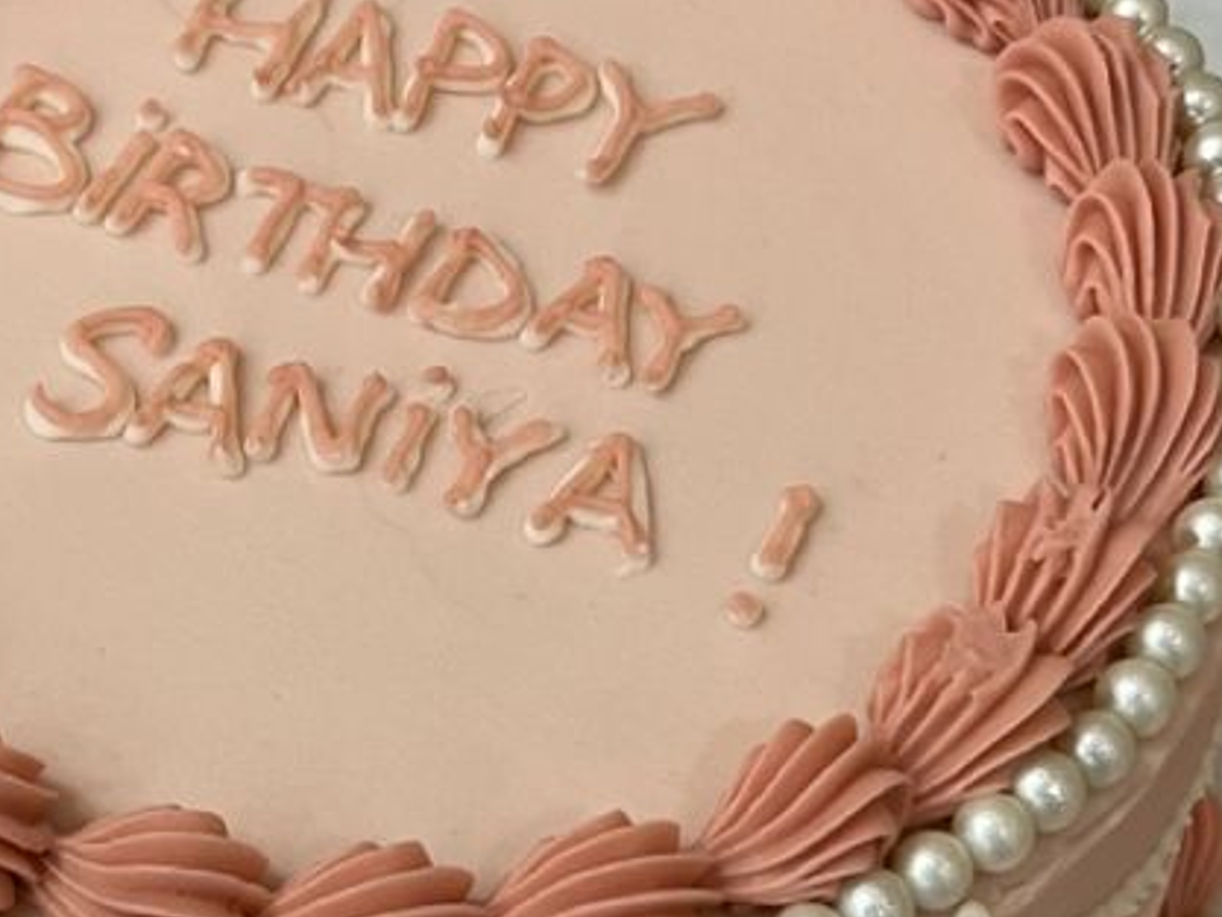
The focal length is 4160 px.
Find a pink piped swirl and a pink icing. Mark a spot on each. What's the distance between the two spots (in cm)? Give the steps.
Pink piped swirl: pixel (599, 909), depth: about 40.7 cm
Pink icing: pixel (156, 892), depth: about 41.1 cm
Offset across the image: about 4.4 cm
Depth offset = 41.1 - 40.7 = 0.4 cm
Total distance = sqrt(offset across the image^2 + depth offset^2) = sqrt(4.4^2 + 0.4^2) = 4.4 cm
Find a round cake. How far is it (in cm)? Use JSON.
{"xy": [432, 628], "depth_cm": 43.4}
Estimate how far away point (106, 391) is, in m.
0.45
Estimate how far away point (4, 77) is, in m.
0.49
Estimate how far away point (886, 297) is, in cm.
45.6
